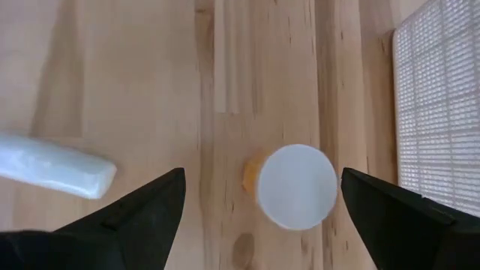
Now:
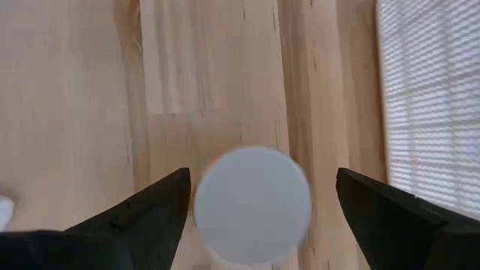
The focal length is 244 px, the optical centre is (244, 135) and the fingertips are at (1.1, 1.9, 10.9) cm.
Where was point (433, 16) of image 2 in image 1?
[437, 53]
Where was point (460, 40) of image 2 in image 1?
[455, 71]
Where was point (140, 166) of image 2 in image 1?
[206, 153]
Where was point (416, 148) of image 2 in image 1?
[422, 152]
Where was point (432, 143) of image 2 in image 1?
[434, 148]
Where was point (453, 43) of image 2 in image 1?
[451, 72]
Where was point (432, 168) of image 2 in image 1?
[434, 167]
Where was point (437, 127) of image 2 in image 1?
[438, 135]
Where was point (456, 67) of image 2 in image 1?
[453, 90]
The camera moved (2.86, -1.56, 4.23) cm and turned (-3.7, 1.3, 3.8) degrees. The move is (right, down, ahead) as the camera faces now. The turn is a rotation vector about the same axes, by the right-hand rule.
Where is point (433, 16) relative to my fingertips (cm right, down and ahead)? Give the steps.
Match in image 1: (437, 53)
Lens distortion: small
Without the rotation = (437, 53) rotated by (3.7, -1.3, -3.8) degrees = (427, 24)
Disparity in y = 24 - 16 = 8 px, too small to triangulate
Depth by eye ≈ 12.9 cm
Right of the camera ≈ 10.2 cm
Down from the camera ≈ -6.3 cm
Offset = (right, down, depth) - fingertips = (10.2, -6.3, 12.9) - (1.1, 1.9, 10.9) = (9.1, -8.2, 2.0) cm
Is that point where the fingertips would close? no
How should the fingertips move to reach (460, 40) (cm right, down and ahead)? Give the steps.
Match in image 1: (455, 71)
Lens distortion: small, but the shift is too small to rely on once the turn is undone
Depth by eye ≈ 11.6 cm
Right of the camera ≈ 10.4 cm
Down from the camera ≈ -4.6 cm
Offset = (right, down, depth) - fingertips = (10.4, -4.6, 11.6) - (1.1, 1.9, 10.9) = (9.3, -6.5, 0.7) cm
Is that point where the fingertips would close? no
